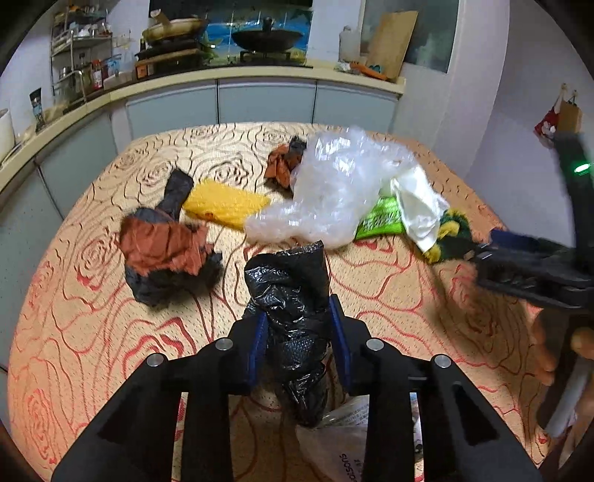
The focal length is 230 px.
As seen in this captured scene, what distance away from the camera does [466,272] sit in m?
0.19

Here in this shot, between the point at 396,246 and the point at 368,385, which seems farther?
the point at 396,246

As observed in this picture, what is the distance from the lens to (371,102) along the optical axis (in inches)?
30.41

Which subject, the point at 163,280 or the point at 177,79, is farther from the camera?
the point at 177,79

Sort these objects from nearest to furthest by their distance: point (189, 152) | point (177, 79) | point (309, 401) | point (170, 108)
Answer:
point (309, 401)
point (189, 152)
point (177, 79)
point (170, 108)

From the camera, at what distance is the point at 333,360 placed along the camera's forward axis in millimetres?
126

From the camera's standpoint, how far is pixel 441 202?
0.751 ft

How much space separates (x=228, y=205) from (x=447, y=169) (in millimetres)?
413

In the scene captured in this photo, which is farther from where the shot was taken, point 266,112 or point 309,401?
point 266,112

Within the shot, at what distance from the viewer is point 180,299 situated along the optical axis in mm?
144

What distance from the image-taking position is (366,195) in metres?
0.16

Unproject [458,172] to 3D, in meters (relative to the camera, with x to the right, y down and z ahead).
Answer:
(0.720, -0.331, 0.793)

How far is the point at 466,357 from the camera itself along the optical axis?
0.409 ft

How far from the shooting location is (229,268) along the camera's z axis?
0.17 m

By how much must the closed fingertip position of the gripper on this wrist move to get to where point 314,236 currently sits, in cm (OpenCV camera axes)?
(1.3, -4.2, 3.6)

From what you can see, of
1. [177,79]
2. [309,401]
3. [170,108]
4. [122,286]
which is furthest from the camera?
[170,108]

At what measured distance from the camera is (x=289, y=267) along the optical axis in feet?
0.35

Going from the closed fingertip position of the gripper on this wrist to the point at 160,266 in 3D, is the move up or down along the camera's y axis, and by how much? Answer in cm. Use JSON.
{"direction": "up", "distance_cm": 2.5}

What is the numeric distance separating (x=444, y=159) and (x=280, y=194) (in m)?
0.84

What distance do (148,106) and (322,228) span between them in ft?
2.80

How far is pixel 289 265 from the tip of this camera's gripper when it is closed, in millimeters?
36

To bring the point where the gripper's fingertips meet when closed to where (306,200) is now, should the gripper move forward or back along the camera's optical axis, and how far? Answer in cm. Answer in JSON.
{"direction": "forward", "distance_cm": 2.3}

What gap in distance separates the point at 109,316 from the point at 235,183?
0.618 ft

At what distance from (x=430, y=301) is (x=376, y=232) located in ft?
0.26

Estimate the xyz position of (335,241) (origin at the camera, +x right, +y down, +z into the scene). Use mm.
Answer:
(28, -4, 168)

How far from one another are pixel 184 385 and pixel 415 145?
1.788ft

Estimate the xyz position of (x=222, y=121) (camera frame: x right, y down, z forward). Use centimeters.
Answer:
(-27.3, -45.9, 72.1)
